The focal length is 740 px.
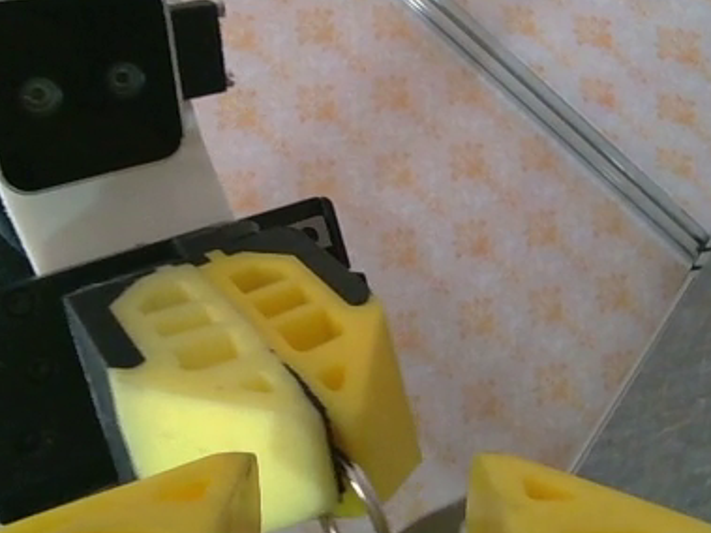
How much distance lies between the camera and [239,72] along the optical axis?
0.831 m

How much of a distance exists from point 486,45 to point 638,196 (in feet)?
0.878

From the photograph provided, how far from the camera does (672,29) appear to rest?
2.240 ft

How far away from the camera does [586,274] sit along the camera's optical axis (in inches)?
35.74

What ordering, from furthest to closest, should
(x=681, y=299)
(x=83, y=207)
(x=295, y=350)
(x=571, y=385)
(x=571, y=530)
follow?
(x=571, y=385) > (x=681, y=299) > (x=83, y=207) > (x=295, y=350) > (x=571, y=530)

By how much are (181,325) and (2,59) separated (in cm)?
6.7

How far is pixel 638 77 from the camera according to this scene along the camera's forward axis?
0.769m

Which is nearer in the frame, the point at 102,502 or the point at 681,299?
the point at 102,502

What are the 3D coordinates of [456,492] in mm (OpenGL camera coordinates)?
(115, -254, -849)

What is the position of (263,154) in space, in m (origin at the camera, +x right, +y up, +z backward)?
(-0.104, 0.128, -0.830)

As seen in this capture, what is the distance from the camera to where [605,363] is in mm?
903

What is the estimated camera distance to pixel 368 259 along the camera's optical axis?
2.780 ft

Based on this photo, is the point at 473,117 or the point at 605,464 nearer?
the point at 605,464

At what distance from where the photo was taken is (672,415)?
70.6cm

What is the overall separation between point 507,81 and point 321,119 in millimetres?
235

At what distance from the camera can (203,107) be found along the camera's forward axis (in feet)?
2.689

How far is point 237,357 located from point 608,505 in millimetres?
68
